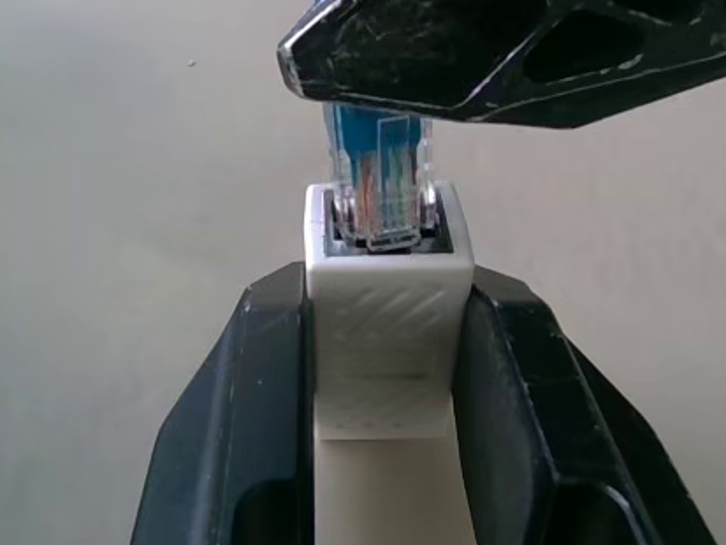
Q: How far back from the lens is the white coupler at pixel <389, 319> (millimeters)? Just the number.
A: 87
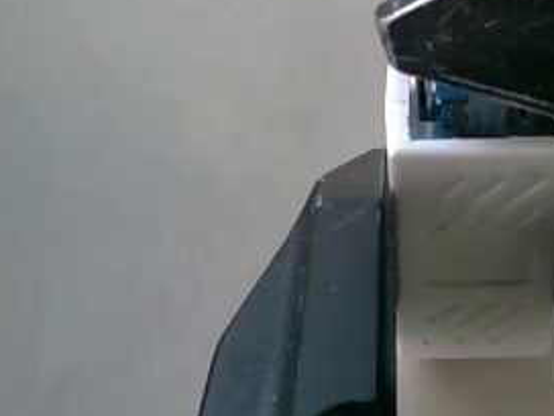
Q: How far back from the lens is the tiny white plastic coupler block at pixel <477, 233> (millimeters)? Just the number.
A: 87
